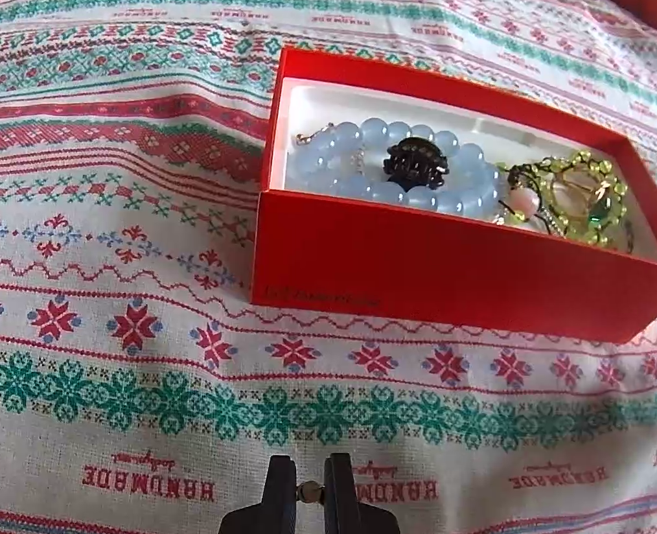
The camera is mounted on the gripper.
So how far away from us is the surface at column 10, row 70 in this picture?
I'd estimate 22 cm.
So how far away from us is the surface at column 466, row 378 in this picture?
I'd estimate 17 cm.
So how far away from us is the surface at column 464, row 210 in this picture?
I'd estimate 17 cm.
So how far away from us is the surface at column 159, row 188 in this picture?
I'd estimate 19 cm.
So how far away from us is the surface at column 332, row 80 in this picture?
I'd estimate 20 cm.
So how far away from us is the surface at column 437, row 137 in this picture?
I'd estimate 19 cm.
